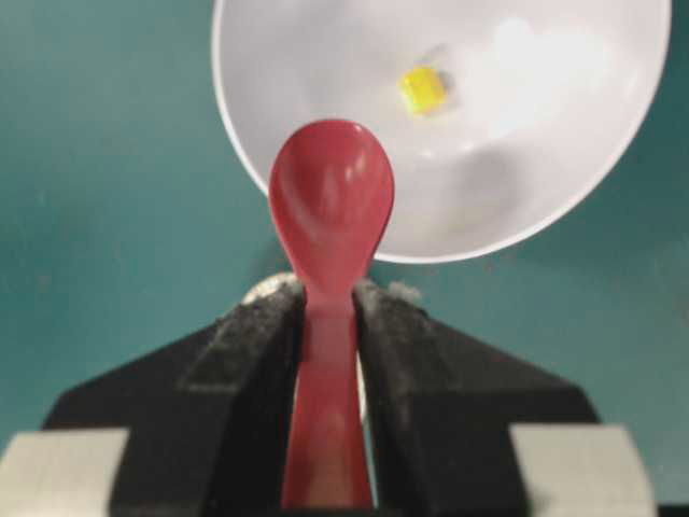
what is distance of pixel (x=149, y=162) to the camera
349mm.
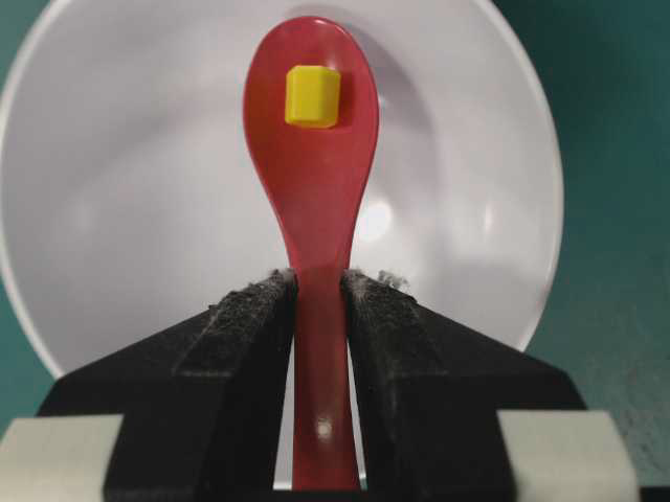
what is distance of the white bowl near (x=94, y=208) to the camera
209mm.
